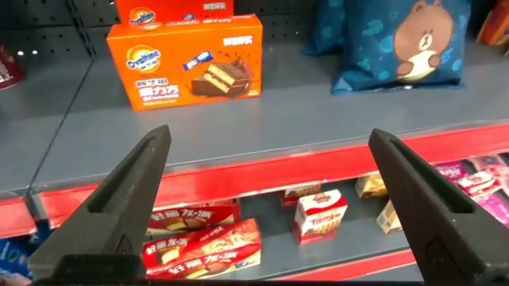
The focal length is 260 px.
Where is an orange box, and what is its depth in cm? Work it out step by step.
Position in the image: (187, 59)
Opposite edges: (116, 68), (261, 57)
Size in the image = √((261 − 116)² + (68 − 57)²) = 145 px
Real size ≈ 17.4 cm
Distance from the camera = focal length × real size ÷ size in the image = 260 × 17.4 ÷ 145 = 31.2 cm
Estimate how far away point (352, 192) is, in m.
0.70
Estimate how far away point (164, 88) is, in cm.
33.3
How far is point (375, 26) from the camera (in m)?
0.33
